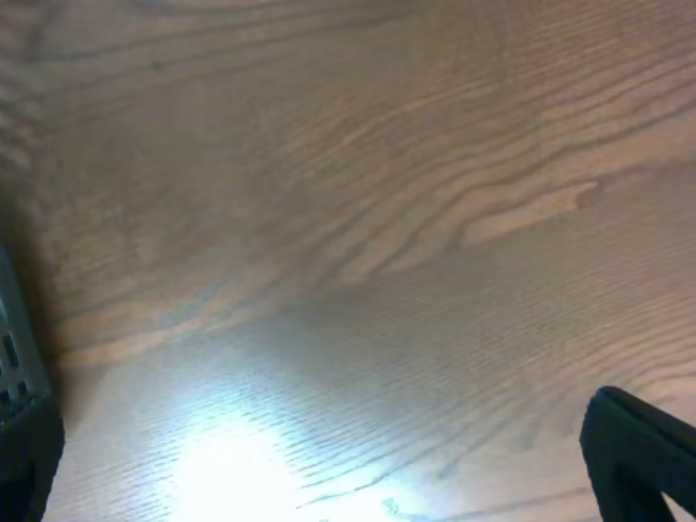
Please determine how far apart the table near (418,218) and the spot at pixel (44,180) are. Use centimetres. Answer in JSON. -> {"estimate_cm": 30.5}
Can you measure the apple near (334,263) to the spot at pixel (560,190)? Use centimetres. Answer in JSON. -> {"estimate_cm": null}
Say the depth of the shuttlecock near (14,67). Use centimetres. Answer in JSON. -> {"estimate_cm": null}
